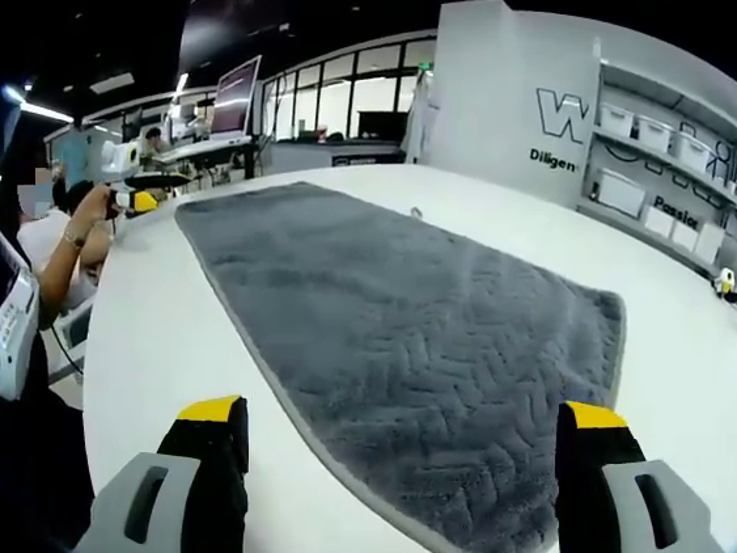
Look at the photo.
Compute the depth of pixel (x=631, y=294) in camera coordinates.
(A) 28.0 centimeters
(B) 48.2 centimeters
(A)
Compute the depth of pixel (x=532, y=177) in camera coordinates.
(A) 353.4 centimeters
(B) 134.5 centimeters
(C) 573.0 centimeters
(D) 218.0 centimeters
(D)
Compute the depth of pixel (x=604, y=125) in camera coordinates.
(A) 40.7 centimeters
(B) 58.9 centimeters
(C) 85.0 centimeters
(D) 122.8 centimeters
(D)
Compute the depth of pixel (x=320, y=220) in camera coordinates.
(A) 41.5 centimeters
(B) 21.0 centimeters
(A)
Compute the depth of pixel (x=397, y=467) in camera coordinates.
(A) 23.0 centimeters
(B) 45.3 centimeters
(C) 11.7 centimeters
(C)
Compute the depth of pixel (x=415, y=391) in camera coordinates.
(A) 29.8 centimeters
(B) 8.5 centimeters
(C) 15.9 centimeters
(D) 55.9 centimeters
(C)
